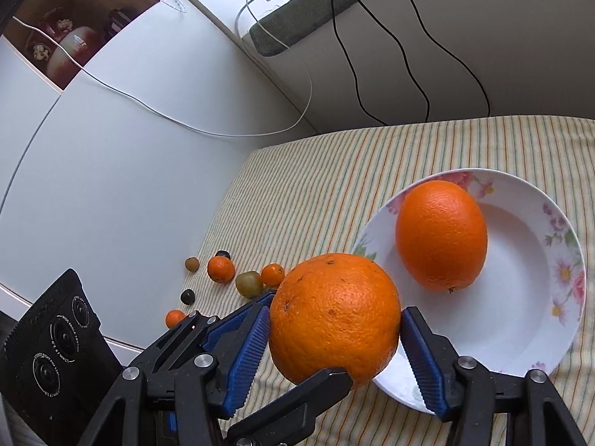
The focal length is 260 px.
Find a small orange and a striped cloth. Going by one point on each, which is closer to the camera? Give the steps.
Small orange: pixel (334, 311), depth ≈ 10.3 cm
Striped cloth: pixel (301, 200), depth ≈ 33.0 cm
Depths: 10.3 < 33.0
Answer: small orange
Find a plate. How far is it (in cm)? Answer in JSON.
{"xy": [517, 317], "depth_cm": 14.0}
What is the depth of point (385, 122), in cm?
48.1
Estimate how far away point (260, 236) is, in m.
0.35
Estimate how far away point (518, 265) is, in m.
0.15
